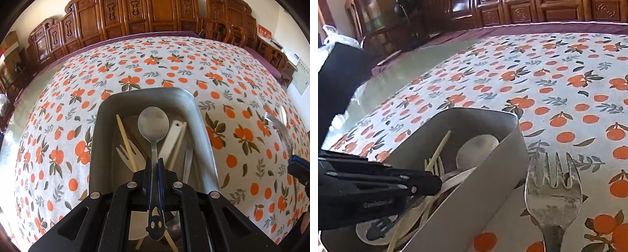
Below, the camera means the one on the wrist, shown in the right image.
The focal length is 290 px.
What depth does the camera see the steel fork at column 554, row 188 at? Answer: about 138 mm
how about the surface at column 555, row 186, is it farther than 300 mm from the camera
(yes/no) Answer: no
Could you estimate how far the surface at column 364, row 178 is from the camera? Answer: about 182 mm
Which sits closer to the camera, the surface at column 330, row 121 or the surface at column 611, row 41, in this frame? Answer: the surface at column 330, row 121
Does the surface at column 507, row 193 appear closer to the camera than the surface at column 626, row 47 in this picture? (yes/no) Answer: yes
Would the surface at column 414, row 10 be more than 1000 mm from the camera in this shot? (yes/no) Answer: yes
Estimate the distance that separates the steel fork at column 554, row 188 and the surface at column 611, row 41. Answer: about 533 mm
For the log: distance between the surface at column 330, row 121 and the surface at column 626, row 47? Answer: about 545 mm
